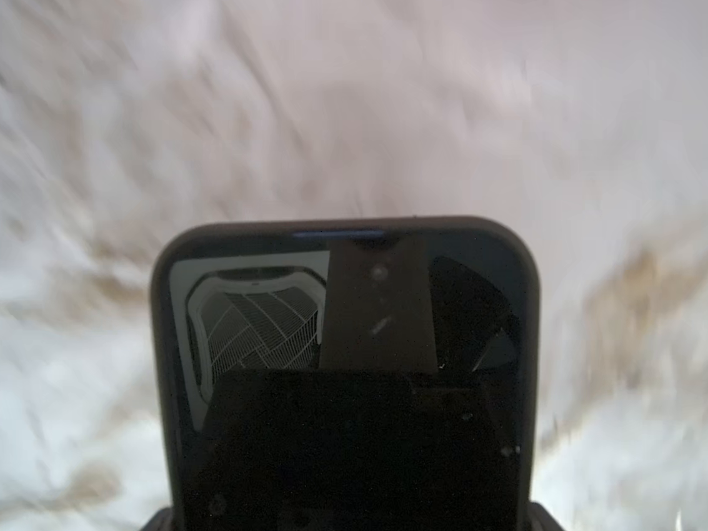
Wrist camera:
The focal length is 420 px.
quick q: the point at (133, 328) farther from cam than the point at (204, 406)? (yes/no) yes
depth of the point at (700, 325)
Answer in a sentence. In this image, the depth of the point at (700, 325) is roughly 126 mm.
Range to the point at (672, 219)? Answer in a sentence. The camera is separated from the point at (672, 219) by 126 mm.
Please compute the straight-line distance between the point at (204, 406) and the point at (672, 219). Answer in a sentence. The distance separating the point at (204, 406) and the point at (672, 219) is roughly 137 mm.
